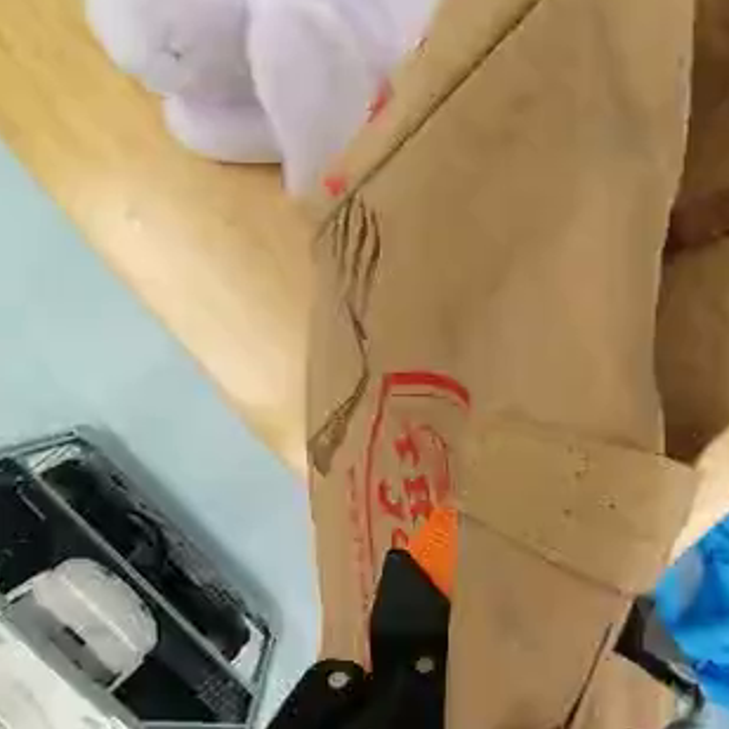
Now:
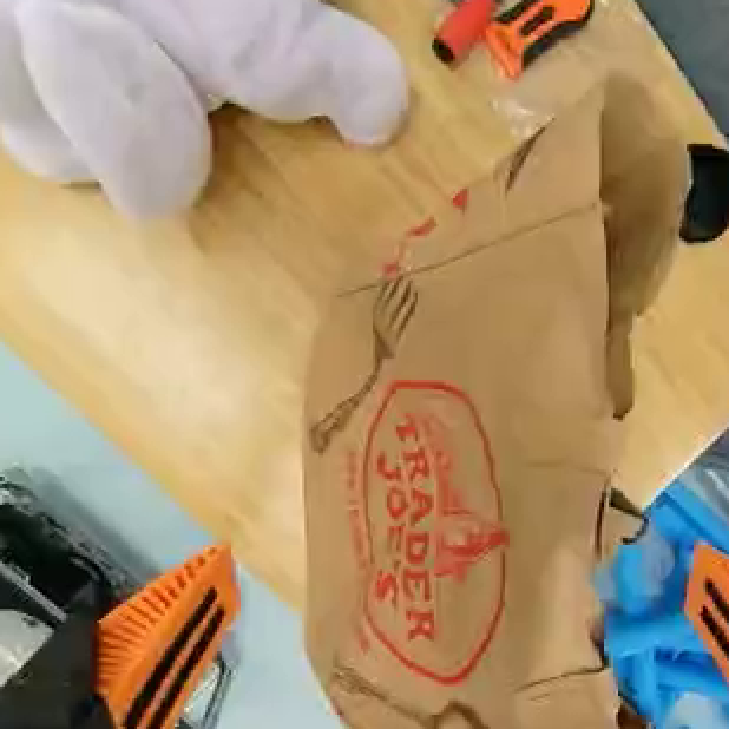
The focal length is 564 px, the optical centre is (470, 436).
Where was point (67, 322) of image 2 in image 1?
[206, 294]
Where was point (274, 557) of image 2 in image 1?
hidden
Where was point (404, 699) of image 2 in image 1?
hidden
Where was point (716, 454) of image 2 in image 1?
out of view
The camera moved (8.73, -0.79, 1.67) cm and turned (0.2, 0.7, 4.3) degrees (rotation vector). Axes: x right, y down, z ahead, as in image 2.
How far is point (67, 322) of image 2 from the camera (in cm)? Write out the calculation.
In image 1: (206, 294)
Lens distortion: small
Without the rotation = (206, 294) rotated by (-0.2, -0.7, -4.3) degrees = (188, 316)
Parallax in x = 188 - 67 = 121 px
Pixels from centre = 188 - 470 = -282 px
Depth = (focal length * move right - pixels from centre * move ahead) / parallax = (564 * 8.73 - (-282) * 1.67) / 121 = (4923.72 - (-470.94)) / 121 = 5394.66 / 121 = 44.6 cm
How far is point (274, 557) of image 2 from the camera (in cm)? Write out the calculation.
In image 1: hidden, so can't triangulate
Depth by eye ≈ 49.6 cm
